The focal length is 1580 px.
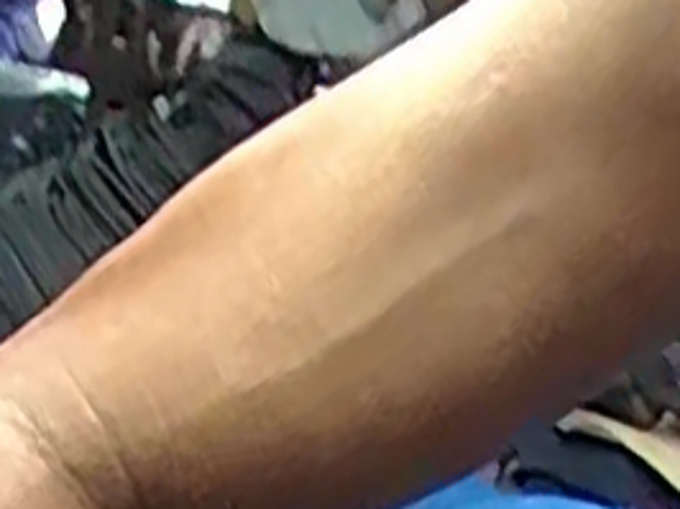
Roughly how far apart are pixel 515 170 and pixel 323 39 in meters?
1.551

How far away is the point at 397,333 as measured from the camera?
11.79 inches

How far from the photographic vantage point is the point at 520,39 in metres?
0.286

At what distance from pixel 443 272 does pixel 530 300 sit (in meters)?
0.017

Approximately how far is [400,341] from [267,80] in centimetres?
150.6

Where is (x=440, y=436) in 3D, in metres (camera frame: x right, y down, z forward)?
(0.019, 0.034, 0.305)

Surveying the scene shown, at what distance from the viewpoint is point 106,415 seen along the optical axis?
0.319 metres

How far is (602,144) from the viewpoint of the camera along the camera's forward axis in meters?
0.280

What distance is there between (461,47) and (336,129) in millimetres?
34

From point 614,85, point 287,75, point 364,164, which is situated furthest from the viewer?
point 287,75

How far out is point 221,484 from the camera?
0.314 metres

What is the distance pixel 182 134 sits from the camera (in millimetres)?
1611

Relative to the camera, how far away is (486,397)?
0.981 ft

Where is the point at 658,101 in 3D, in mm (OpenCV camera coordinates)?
(55, -26, 273)

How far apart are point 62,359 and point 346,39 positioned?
150.8 centimetres

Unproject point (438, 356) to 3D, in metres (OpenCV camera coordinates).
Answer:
(0.018, 0.019, 0.299)

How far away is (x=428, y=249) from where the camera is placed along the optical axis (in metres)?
0.296

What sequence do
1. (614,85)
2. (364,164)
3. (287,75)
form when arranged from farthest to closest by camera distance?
(287,75) → (364,164) → (614,85)

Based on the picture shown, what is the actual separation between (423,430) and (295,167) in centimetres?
5.9

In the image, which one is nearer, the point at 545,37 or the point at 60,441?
the point at 545,37

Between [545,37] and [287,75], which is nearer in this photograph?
[545,37]

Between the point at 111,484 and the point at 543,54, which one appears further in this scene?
the point at 111,484

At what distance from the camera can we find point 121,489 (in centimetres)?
31.3
